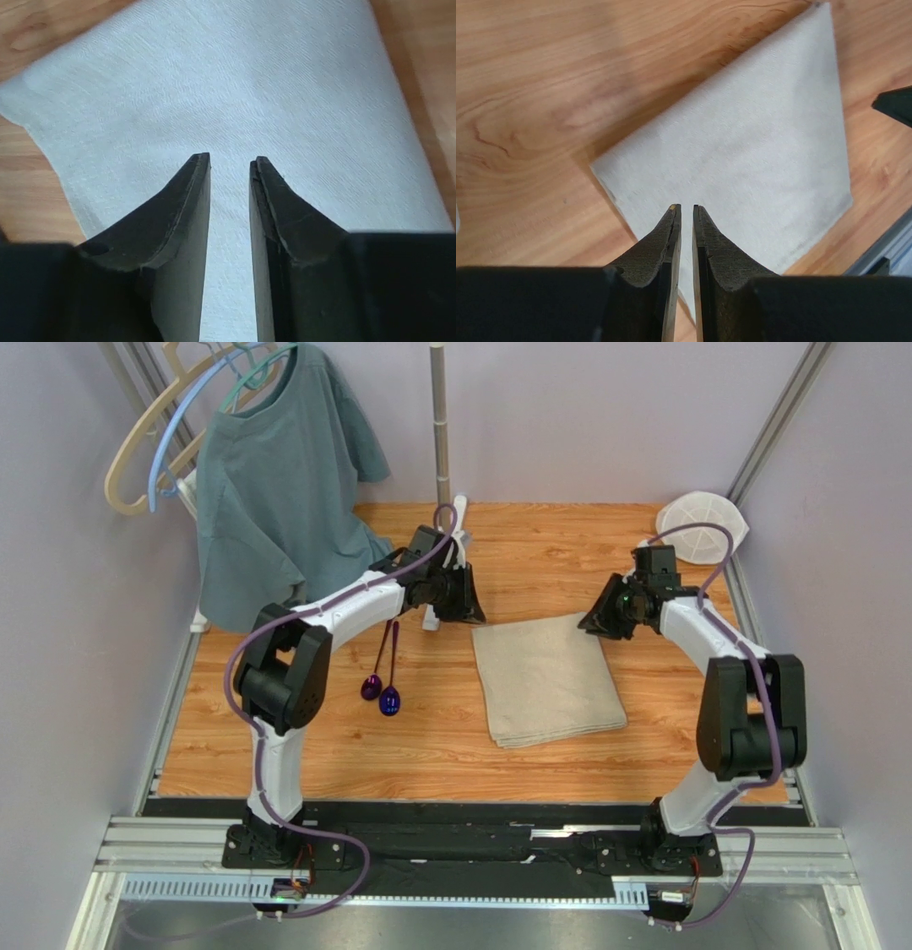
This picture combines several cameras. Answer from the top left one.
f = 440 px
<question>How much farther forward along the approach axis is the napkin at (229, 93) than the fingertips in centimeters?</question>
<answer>7.1 cm.</answer>
